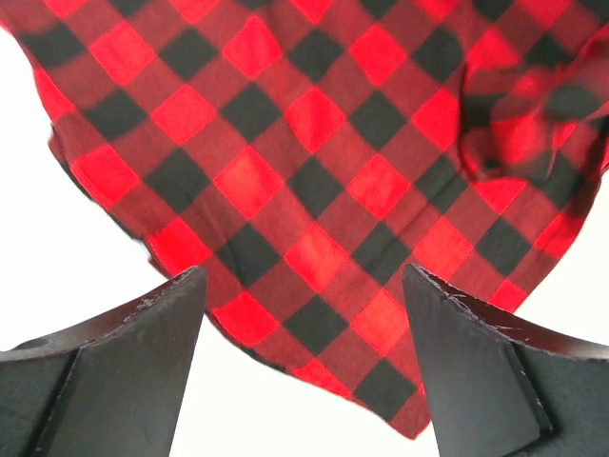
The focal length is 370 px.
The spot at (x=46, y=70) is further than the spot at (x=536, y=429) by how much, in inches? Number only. 9.2
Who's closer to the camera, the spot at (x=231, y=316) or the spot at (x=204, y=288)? spot at (x=204, y=288)
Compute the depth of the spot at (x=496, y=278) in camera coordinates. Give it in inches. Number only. 12.4
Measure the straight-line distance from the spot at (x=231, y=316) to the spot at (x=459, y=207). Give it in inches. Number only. 8.2
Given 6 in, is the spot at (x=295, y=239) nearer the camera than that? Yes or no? No.
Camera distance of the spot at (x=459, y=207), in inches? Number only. 12.4
